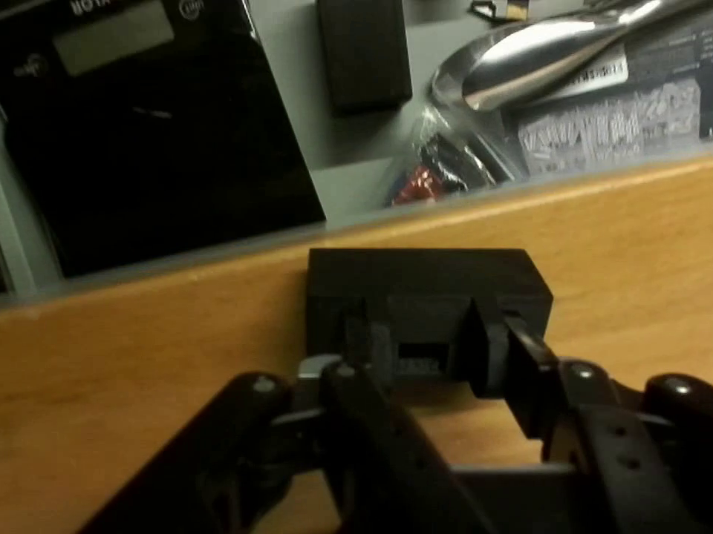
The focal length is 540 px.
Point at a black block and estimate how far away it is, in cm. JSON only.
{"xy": [431, 273], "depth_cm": 17.4}
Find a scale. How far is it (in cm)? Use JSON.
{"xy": [153, 148], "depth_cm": 30.4}
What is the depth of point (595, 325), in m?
0.210
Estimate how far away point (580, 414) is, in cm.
10.2
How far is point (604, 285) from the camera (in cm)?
20.7
